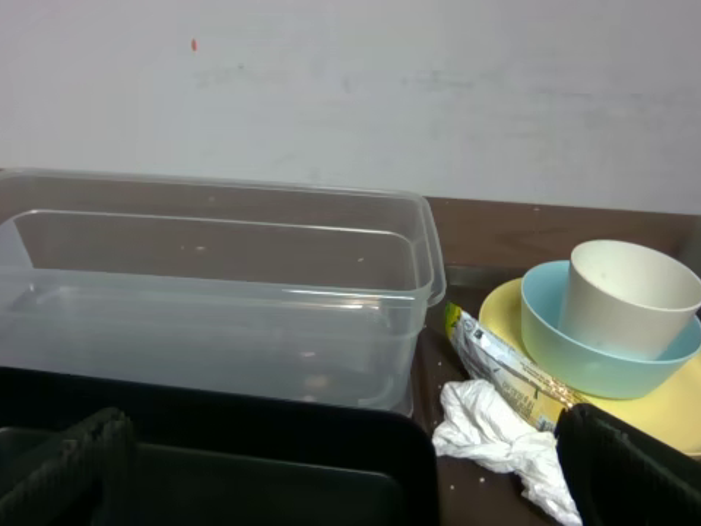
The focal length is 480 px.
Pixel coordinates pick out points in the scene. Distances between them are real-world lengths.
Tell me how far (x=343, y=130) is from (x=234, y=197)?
25.2cm

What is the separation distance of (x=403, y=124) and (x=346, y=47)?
10.9 cm

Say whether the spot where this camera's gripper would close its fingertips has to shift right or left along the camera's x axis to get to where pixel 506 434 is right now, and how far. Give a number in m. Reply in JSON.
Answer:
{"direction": "right", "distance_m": 0.088}

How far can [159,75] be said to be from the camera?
1.807ft

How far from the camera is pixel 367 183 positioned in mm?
609

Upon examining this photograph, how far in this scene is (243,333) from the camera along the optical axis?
26.2 cm

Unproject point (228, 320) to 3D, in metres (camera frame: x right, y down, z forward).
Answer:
(-0.066, 0.031, 0.255)

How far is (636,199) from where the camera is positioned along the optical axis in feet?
1.99

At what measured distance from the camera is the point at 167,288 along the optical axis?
0.784 ft

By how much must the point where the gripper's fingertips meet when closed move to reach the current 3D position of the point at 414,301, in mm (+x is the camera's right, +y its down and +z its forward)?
(35, -14, 149)

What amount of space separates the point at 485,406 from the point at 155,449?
7.54 inches

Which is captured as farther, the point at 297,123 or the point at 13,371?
the point at 297,123

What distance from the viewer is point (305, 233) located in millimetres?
372

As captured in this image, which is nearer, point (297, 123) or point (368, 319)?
point (368, 319)

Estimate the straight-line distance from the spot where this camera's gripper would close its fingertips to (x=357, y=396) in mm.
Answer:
207

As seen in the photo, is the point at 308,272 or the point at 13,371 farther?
the point at 308,272

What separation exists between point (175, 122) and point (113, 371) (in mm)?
384

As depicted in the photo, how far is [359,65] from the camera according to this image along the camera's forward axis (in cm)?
53.8

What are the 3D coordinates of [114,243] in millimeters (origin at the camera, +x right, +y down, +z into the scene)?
(-198, -17, 394)

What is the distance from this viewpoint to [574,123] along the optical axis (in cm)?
56.2

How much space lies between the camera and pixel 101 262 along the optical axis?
0.40 m

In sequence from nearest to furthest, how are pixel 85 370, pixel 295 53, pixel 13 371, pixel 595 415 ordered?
pixel 595 415 → pixel 13 371 → pixel 85 370 → pixel 295 53

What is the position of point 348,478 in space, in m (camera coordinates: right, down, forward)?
(-0.001, 0.119, 0.261)

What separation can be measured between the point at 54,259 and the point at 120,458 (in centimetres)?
36.4

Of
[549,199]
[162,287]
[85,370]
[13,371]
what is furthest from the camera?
[549,199]

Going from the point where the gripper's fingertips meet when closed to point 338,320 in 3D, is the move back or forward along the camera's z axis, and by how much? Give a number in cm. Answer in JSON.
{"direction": "forward", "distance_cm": 15.7}

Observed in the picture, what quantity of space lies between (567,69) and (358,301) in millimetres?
444
